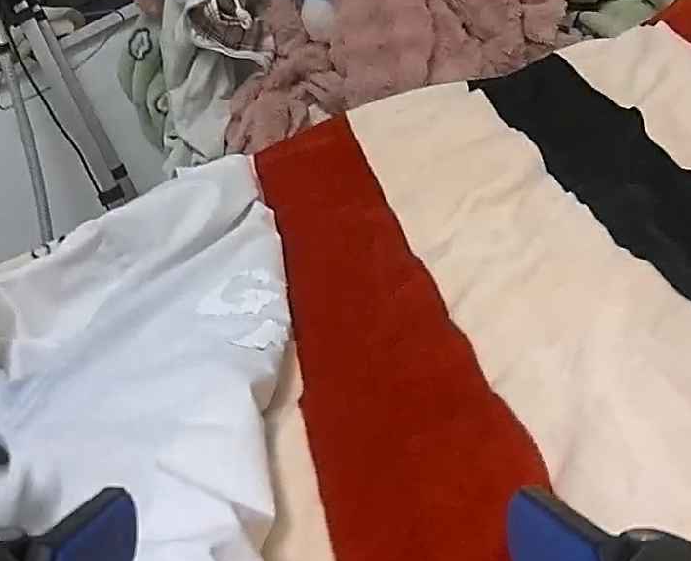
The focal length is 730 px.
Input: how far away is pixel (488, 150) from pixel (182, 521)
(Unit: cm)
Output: 37.3
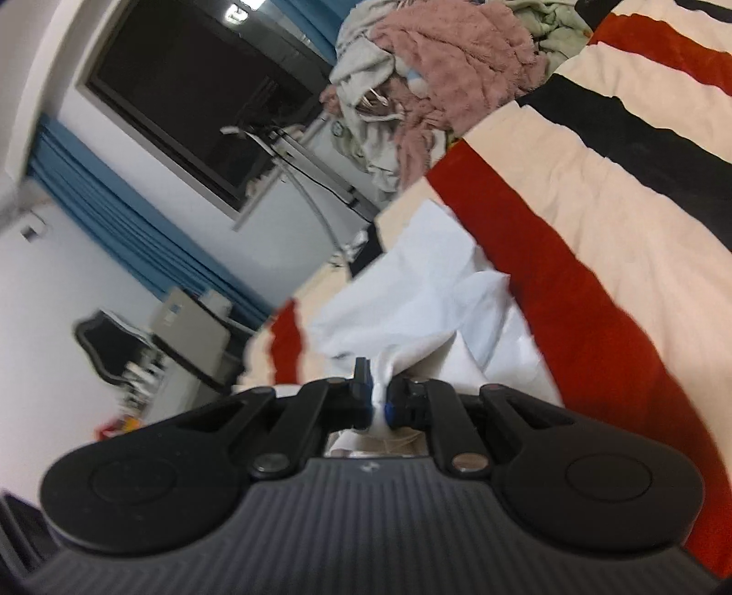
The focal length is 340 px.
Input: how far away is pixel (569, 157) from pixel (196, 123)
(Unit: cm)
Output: 187.8
